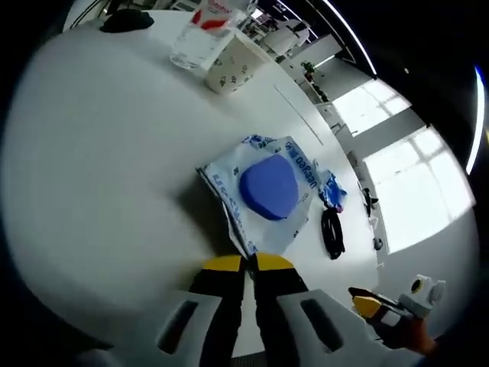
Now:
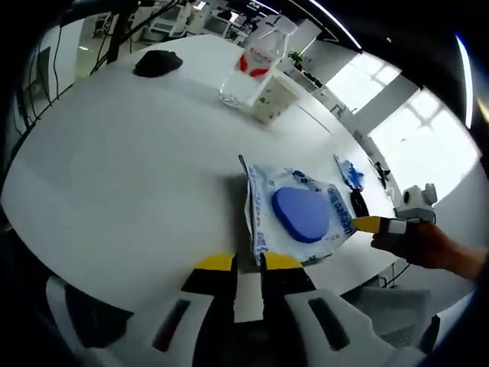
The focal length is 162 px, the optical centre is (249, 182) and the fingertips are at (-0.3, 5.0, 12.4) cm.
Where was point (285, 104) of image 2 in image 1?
[241, 65]
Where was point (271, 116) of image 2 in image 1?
[223, 82]
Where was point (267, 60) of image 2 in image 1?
[224, 11]
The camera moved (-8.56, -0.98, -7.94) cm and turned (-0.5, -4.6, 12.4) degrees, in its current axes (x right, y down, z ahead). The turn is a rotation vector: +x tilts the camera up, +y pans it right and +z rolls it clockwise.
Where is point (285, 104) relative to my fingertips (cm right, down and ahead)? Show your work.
In image 1: (241, 65)
Lens distortion: too large to triangulate
Estimated depth: about 24.0 cm
Right of the camera: about 5.8 cm
Down from the camera: about -12.9 cm
From the fingertips = (right, down, depth) - fingertips = (5.8, -12.9, 24.0) - (-0.3, 5.0, 12.4) = (6.1, -17.9, 11.6) cm
Is that point where the fingertips would close? no
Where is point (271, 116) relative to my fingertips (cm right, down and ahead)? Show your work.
In image 1: (223, 82)
Lens distortion: too large to triangulate
Estimated depth: about 26.3 cm
Right of the camera: about 3.8 cm
Down from the camera: about -11.4 cm
From the fingertips = (right, down, depth) - fingertips = (3.8, -11.4, 26.3) - (-0.3, 5.0, 12.4) = (4.1, -16.4, 13.9) cm
Is that point where the fingertips would close? no
